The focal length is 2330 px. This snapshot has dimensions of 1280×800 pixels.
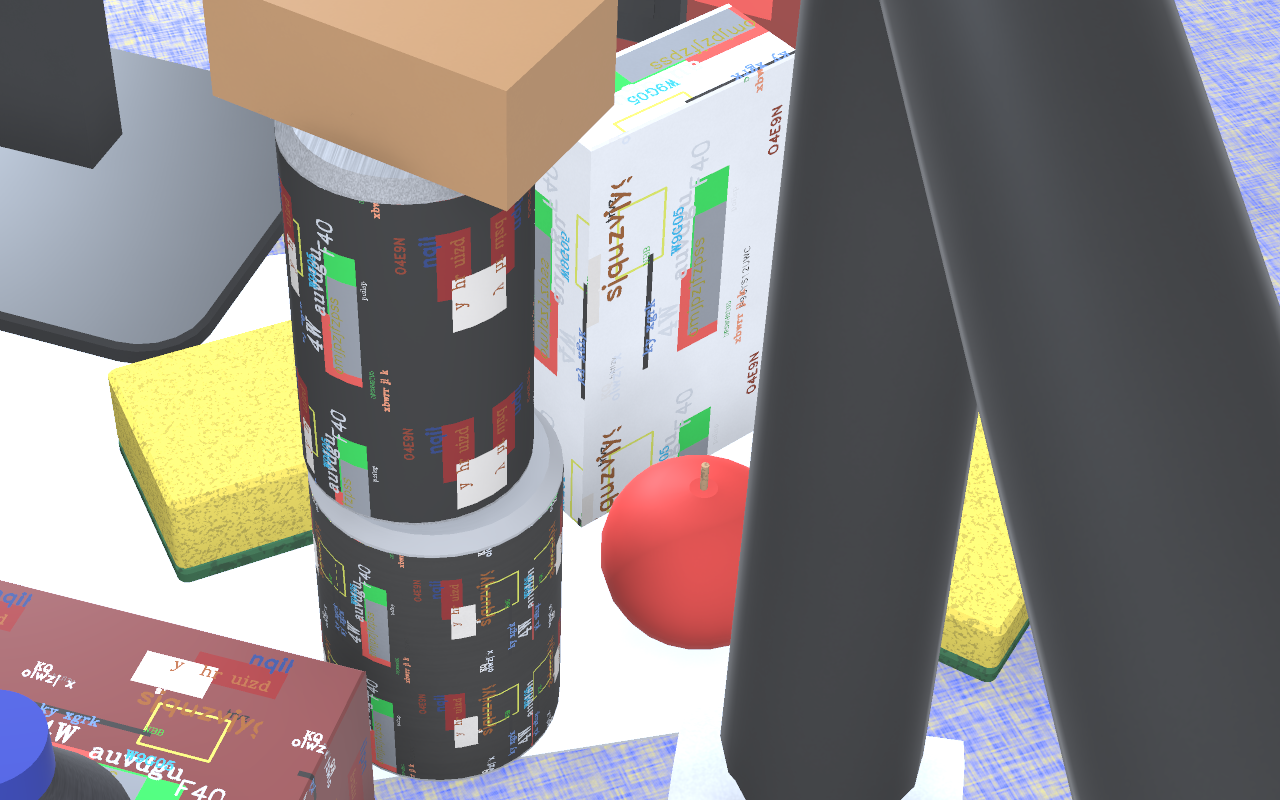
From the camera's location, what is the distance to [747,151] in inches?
29.28

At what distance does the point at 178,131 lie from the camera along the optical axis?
0.945 m

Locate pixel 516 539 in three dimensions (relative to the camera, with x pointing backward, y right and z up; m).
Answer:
(-0.656, -0.035, -0.039)

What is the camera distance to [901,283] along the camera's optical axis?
43.5 centimetres

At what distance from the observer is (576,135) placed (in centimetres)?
57.9

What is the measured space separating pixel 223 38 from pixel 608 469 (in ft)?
0.864

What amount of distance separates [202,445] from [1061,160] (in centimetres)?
49.1

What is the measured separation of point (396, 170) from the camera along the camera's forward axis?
0.570 meters

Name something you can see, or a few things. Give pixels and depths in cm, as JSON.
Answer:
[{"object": "box", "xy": [661, 256], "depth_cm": 74.5}]

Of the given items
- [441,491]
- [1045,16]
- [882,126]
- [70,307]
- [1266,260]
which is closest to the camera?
[1045,16]

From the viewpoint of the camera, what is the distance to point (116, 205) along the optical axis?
90.8 cm

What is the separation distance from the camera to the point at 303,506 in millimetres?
779

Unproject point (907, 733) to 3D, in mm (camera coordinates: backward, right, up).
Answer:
(-492, 57, -71)

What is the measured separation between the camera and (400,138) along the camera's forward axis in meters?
0.563

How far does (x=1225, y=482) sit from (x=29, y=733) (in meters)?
0.350

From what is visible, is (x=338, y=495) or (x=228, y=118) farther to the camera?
(x=228, y=118)

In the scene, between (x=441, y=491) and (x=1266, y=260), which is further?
(x=1266, y=260)

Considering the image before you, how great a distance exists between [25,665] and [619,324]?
0.703 ft
